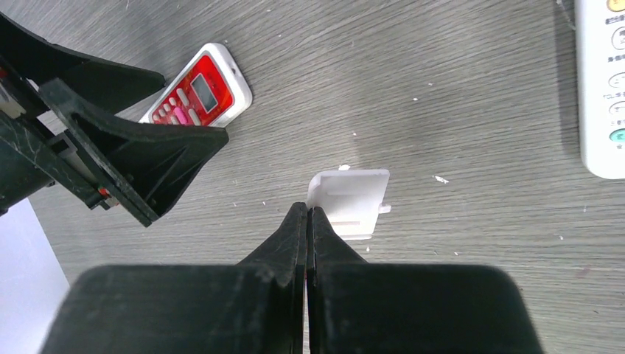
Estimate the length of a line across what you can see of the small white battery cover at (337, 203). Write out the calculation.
Actual span ≈ 3.4 cm
Edge pixels: (306, 203), (382, 203)
Apparent span = 382 − 306 = 76 px
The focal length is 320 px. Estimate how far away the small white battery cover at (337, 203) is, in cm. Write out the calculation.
Depth = focal length × actual span / apparent span = 320 × 3.4 / 76 = 14.3 cm
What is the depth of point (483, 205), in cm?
18.9
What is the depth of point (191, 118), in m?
0.260
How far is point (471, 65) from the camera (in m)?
0.170
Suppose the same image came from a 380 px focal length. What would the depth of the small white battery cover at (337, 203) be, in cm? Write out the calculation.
Depth = focal length × actual span / apparent span = 380 × 3.4 / 76 = 17.0 cm
